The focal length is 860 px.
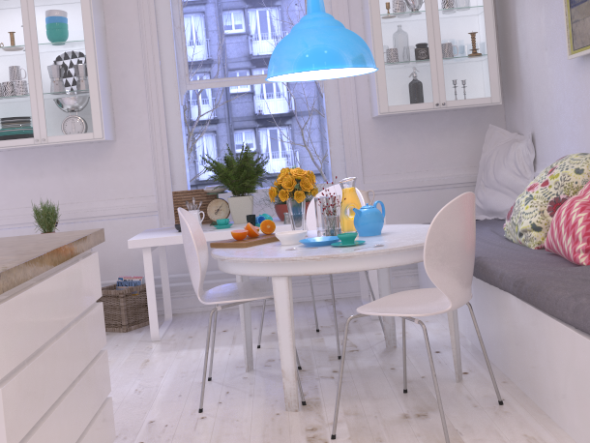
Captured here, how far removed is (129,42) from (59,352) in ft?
13.3

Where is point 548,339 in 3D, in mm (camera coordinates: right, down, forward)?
(898, 414, 3055)

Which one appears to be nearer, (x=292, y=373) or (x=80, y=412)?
(x=80, y=412)

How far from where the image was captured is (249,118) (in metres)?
9.30

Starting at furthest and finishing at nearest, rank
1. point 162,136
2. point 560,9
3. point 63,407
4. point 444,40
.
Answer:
point 162,136
point 444,40
point 560,9
point 63,407

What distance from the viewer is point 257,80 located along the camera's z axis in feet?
20.0

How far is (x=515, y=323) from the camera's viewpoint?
3492 mm

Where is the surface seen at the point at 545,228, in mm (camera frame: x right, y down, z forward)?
(1172, 33, 4020)

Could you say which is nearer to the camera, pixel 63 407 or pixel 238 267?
pixel 63 407

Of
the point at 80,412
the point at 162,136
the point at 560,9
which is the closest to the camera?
the point at 80,412

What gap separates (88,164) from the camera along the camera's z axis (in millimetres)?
5980

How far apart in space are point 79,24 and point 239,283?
2.42 m

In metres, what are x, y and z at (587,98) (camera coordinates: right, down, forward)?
(1.52, -0.64, 4.43)

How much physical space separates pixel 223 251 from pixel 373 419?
101 cm

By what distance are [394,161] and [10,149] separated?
264 cm

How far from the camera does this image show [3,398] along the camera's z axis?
1783 millimetres

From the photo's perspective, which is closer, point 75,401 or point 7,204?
point 75,401

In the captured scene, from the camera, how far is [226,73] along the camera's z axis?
6.10 m

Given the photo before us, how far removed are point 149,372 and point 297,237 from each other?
115 cm

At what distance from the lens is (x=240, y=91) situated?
30.4 feet

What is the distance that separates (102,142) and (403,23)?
2.23 m

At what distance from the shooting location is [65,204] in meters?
5.99

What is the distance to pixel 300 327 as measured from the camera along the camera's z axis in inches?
203
